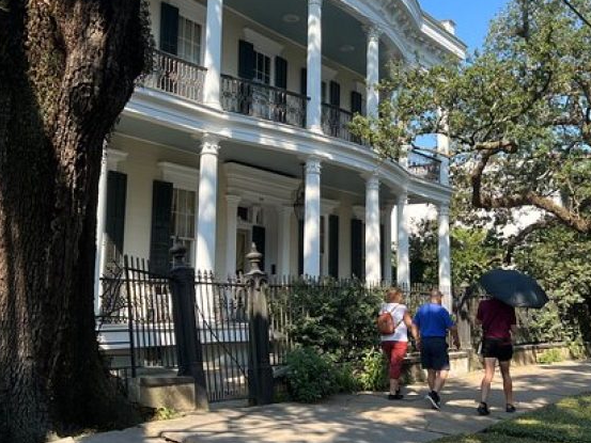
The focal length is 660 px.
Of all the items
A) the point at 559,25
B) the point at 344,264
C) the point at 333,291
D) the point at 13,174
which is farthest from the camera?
the point at 344,264

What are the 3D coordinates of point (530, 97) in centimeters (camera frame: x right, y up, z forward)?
(497, 262, 1379)

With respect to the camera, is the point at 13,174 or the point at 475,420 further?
the point at 475,420

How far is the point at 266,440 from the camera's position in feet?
19.7

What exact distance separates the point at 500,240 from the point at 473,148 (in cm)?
1161

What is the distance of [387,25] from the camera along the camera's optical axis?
1753 centimetres

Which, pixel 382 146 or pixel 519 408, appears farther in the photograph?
pixel 382 146

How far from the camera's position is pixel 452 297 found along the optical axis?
45.8 feet

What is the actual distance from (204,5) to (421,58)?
7.82 metres

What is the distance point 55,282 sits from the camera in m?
5.73

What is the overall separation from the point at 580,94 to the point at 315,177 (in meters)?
7.52

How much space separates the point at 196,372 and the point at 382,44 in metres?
12.8

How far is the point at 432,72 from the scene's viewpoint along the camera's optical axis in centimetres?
1406

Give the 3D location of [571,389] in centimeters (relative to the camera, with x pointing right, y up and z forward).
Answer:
(455, -277, 1062)

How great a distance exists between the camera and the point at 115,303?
858 cm

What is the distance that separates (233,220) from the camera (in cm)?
1633

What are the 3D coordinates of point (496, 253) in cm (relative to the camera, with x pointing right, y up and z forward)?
(731, -117, 2366)

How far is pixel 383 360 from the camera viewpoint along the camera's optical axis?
1019 cm

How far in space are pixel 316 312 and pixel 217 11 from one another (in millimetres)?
6995

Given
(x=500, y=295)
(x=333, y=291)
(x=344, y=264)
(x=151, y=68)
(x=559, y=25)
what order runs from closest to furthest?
(x=151, y=68), (x=500, y=295), (x=333, y=291), (x=559, y=25), (x=344, y=264)

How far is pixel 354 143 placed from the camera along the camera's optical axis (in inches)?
644

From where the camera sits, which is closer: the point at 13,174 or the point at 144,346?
the point at 13,174

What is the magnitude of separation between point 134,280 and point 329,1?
1041 centimetres
